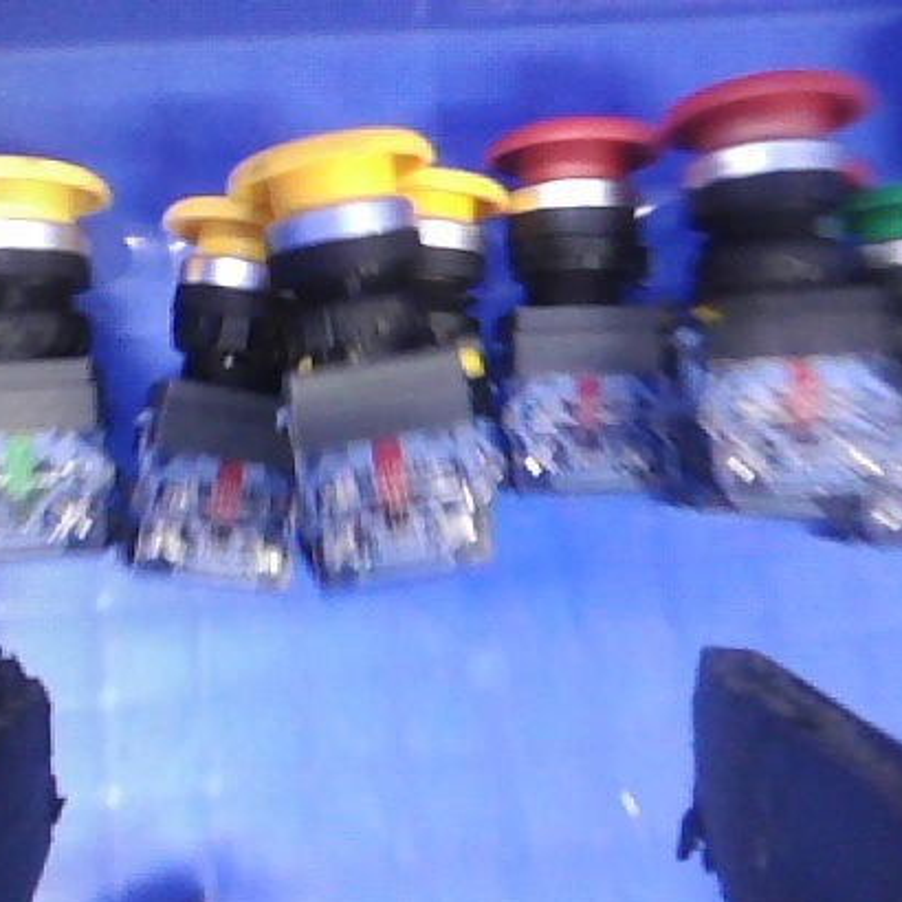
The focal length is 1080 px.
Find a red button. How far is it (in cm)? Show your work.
Position in the image: (779, 104)
Endpoints: (763, 74), (770, 137)
Span in the image = sqrt((770 - 763)^2 + (137 - 74)^2) = 63 px
Real span: about 1.1 cm
Depth = focal length * real span / span in the image = 1080 * 1.1 / 63 = 18.9 cm
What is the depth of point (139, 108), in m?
0.24
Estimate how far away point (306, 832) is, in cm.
23.8
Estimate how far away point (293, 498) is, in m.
0.21
